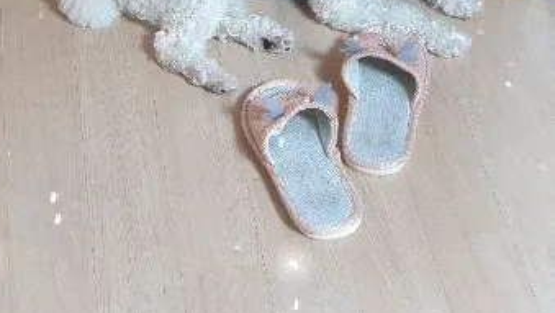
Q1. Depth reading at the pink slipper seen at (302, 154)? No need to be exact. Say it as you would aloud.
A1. Eight feet.

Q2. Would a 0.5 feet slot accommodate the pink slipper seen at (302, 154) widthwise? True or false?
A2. True.

